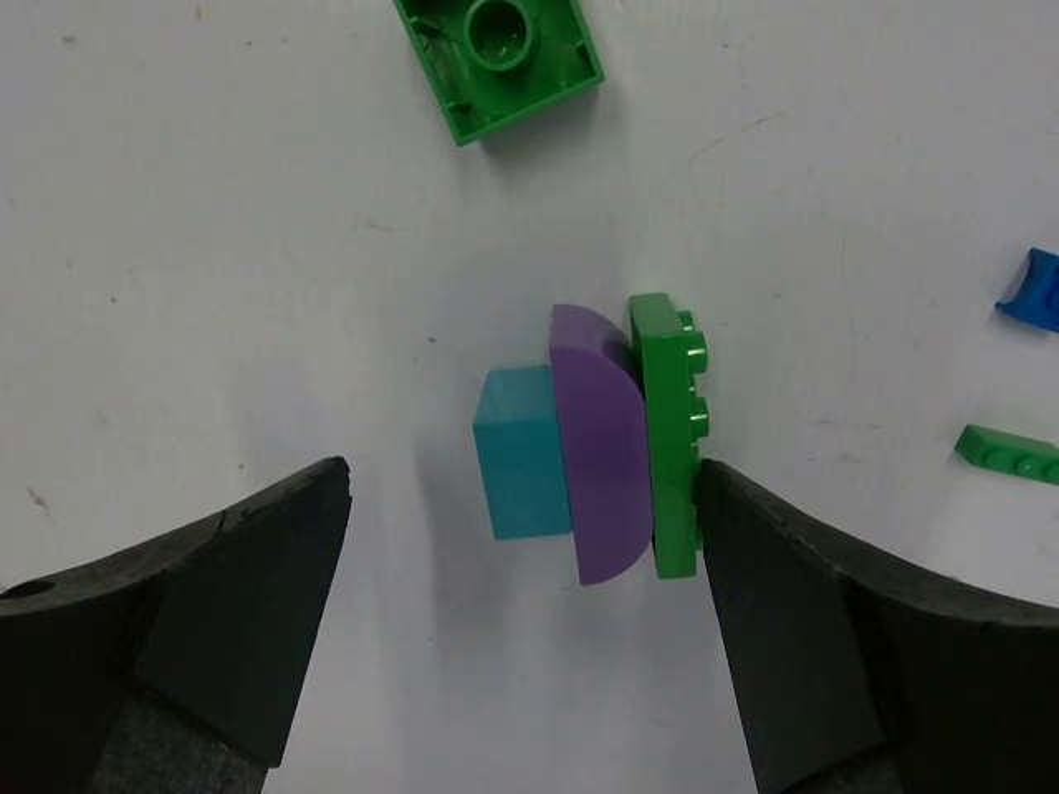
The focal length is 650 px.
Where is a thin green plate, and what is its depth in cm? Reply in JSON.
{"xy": [1010, 455], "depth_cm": 16.4}
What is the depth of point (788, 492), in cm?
18.2
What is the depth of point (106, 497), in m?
0.202
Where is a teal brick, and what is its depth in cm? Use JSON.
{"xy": [527, 452], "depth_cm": 14.7}
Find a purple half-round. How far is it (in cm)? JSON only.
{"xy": [599, 444], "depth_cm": 14.4}
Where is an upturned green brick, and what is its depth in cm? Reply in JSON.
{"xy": [498, 57], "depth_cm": 12.9}
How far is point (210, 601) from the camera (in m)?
0.090
